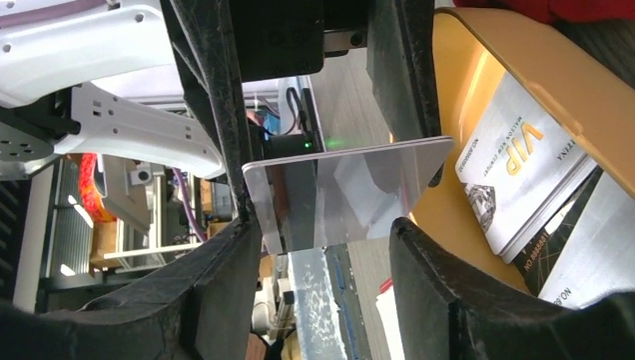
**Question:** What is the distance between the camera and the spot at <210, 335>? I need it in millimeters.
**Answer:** Close to 85 millimeters.

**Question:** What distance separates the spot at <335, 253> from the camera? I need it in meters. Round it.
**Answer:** Estimated at 0.57 meters.

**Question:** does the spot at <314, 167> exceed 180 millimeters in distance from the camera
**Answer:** No.

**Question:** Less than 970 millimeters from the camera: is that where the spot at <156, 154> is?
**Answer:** Yes.

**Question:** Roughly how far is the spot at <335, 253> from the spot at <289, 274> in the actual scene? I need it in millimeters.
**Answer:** The distance is about 530 millimeters.

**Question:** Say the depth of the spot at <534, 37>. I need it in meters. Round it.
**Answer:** Somewhere near 0.15 meters.

